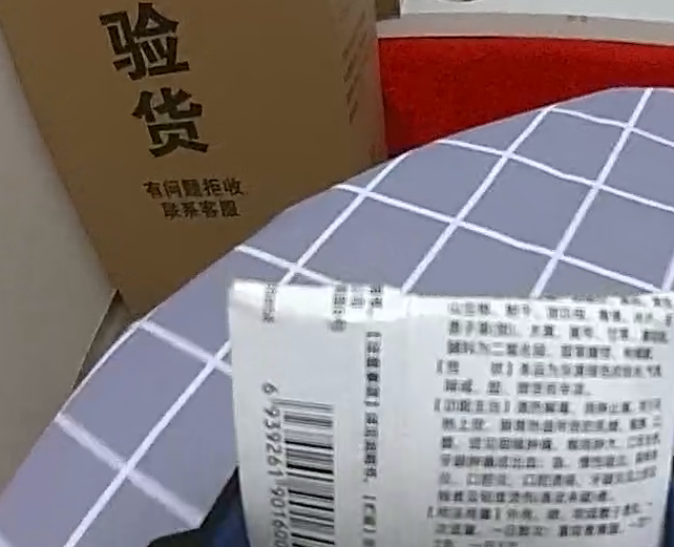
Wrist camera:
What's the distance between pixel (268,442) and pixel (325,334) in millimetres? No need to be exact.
21 millimeters
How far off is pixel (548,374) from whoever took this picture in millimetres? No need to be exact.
91 millimeters
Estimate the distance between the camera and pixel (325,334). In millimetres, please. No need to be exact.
93 millimeters
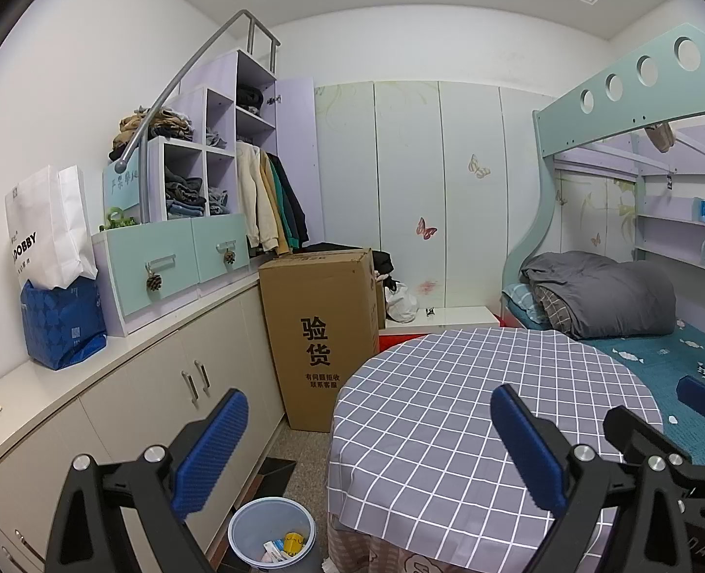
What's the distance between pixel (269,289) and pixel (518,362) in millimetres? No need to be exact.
986 millimeters
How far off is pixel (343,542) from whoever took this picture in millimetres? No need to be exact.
344 millimeters
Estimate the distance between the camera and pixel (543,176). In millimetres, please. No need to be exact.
1521 millimeters
